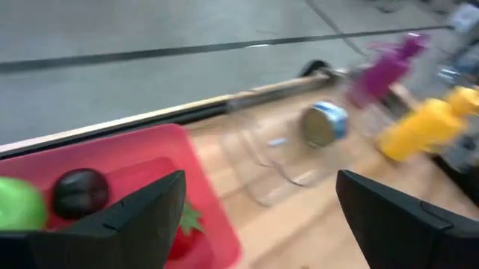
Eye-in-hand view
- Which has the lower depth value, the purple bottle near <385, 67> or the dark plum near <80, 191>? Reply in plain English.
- The nearer one is the dark plum.
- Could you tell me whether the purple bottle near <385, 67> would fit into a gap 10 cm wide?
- yes
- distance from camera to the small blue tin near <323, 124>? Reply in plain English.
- Somewhere near 42.3 cm.
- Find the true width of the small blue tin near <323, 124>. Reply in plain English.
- Around 8.9 cm across.
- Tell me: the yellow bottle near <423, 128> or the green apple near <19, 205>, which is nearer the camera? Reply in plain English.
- the green apple
